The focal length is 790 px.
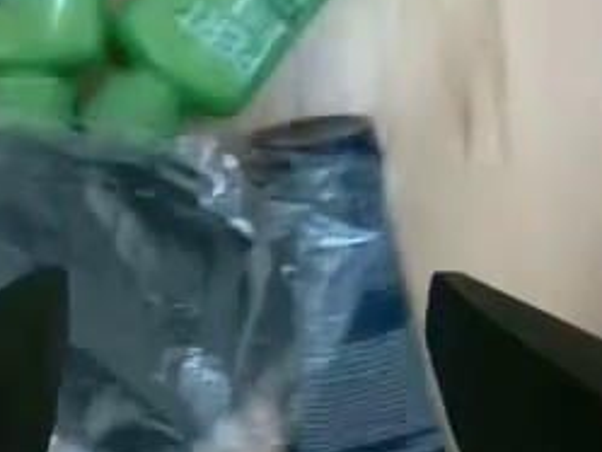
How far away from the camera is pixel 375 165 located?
0.186 metres

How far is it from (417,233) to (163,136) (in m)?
0.076

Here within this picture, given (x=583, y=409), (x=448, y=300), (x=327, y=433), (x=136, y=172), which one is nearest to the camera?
(x=583, y=409)

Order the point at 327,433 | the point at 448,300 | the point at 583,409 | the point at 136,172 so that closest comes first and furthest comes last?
the point at 583,409 < the point at 448,300 < the point at 136,172 < the point at 327,433

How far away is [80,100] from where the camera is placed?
0.179 meters

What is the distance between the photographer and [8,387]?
7.8 centimetres

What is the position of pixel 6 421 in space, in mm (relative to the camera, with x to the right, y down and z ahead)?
(-30, 20, 78)

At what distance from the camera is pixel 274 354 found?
7.38 inches

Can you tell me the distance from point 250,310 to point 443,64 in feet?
0.275

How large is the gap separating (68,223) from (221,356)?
45mm

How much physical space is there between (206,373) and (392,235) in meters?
0.054

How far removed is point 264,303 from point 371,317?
2.7cm

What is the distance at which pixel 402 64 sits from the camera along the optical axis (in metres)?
0.208

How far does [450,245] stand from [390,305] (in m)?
0.033

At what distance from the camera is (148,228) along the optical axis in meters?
0.170

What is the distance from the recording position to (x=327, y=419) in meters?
0.203

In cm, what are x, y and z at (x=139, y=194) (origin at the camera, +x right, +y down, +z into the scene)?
(-3.5, -0.7, 16.8)

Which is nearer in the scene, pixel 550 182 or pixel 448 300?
pixel 448 300

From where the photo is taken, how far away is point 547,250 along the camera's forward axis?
224mm

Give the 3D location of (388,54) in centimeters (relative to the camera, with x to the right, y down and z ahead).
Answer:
(2.2, -4.4, 20.7)

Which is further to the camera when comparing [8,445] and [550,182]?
[550,182]

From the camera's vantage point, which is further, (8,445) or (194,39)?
(194,39)

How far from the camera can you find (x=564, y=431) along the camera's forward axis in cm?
8.1
